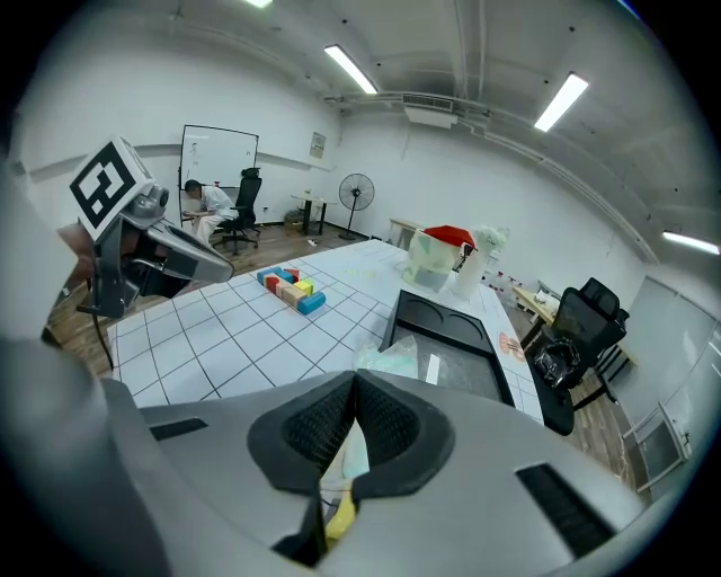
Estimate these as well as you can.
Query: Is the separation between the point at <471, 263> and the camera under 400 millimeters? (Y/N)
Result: N.
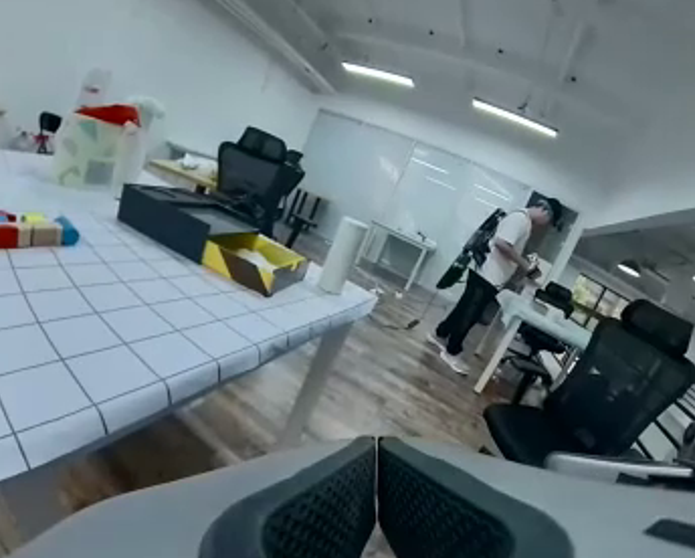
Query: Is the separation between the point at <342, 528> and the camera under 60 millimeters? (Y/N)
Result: N.
